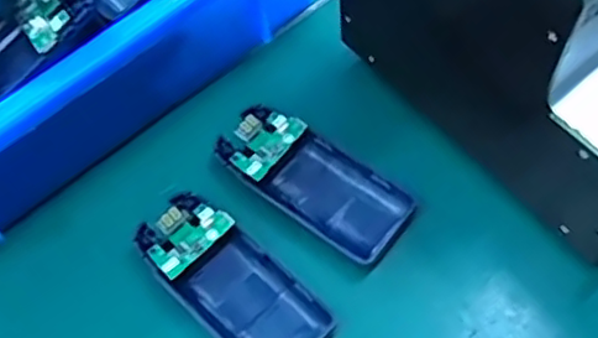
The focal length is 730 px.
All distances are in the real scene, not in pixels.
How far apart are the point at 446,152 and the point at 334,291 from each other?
0.304 feet

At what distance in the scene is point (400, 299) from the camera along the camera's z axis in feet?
1.11

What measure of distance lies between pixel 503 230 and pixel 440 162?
0.152 ft

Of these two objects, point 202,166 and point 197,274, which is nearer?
point 197,274

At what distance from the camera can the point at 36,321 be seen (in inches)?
14.23

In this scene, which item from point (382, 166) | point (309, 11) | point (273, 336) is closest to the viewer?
point (273, 336)

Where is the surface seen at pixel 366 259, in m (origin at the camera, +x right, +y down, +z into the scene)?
(0.032, 0.042, 0.340)

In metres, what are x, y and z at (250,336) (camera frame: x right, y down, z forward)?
(-0.022, 0.076, 0.334)

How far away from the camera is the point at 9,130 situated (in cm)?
32.7

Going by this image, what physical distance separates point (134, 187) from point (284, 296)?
0.10 meters

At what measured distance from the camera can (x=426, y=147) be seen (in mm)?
372

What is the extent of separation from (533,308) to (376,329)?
2.94 inches

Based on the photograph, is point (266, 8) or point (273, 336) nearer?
point (273, 336)

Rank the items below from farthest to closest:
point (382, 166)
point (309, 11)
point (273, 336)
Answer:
point (309, 11), point (382, 166), point (273, 336)

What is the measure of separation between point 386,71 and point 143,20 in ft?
0.41

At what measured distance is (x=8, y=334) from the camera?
0.36 m

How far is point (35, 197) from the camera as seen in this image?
0.38 m

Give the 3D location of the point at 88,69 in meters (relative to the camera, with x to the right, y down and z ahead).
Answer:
(-0.096, -0.045, 0.342)

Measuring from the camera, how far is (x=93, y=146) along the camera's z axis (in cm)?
39.2

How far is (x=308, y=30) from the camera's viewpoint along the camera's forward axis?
428 mm

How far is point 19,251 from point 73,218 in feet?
0.10

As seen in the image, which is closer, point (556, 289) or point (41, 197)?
point (556, 289)

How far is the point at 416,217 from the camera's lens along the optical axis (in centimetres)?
35.7
